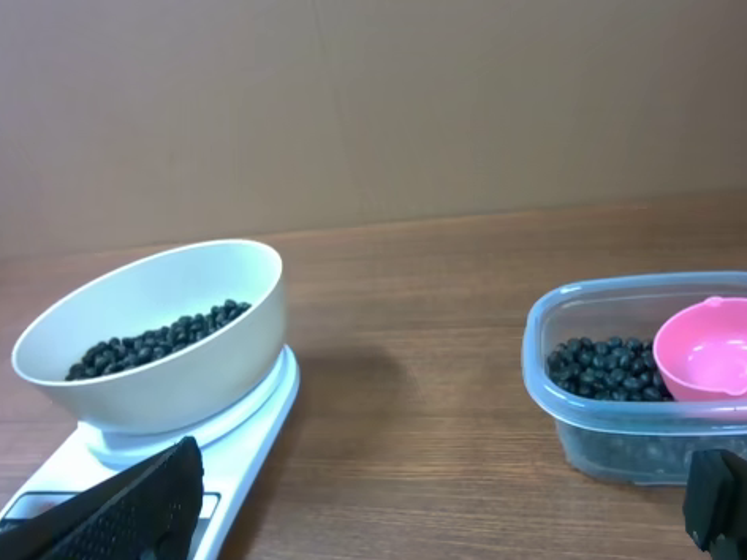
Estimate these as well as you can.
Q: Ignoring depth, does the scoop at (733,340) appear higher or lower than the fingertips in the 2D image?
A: Higher.
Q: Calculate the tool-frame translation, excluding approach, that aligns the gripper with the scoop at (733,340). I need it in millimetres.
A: 162 right, then 82 down
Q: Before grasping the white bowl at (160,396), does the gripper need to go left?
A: Yes.
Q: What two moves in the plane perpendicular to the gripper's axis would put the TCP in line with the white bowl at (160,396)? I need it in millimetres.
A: 164 left, then 104 down
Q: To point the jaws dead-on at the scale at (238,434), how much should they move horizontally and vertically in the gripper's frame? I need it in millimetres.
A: 139 left, then 154 down
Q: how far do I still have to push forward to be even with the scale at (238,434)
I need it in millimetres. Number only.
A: 186
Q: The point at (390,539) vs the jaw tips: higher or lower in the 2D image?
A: Lower.
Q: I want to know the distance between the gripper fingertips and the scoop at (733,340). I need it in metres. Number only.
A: 0.259
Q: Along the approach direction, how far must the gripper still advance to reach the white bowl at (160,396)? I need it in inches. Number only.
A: 6.3
